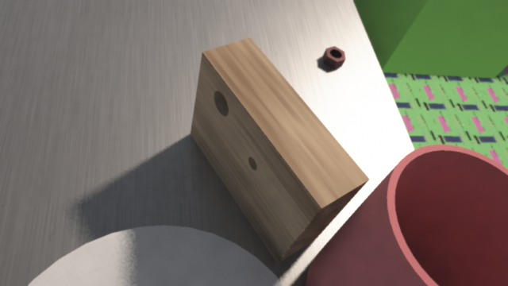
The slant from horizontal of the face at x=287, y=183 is 90°.
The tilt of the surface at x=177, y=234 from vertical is 70°.
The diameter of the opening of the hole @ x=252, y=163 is 0.9 centimeters.
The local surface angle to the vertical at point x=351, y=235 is 1°.
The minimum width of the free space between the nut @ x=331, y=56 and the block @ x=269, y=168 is 12.4 centimeters.
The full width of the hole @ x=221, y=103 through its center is 1.7 centimeters.
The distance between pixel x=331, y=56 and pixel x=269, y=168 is 20.0 centimeters.
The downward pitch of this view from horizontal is 54°.
